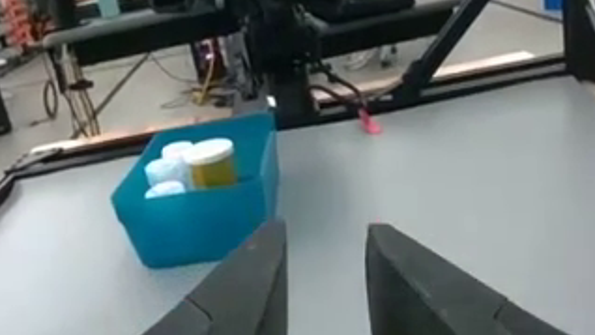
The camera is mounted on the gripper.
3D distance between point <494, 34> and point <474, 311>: 68.9cm.
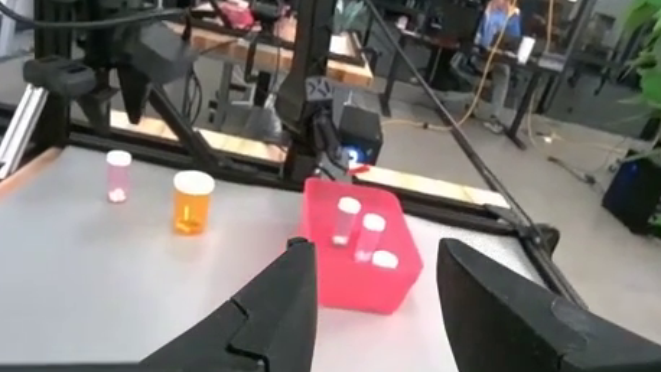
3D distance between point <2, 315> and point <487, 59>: 377.8cm.
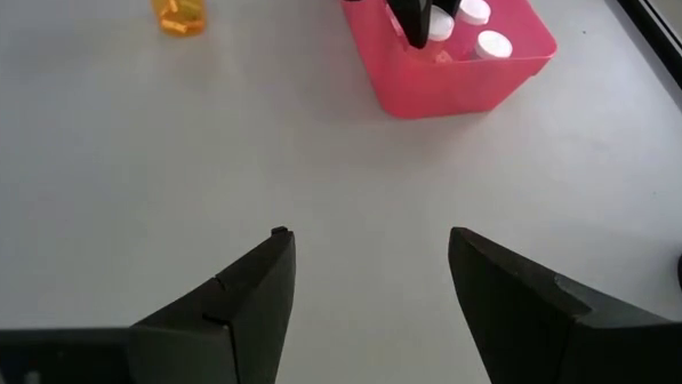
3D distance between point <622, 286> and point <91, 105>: 39.0cm.
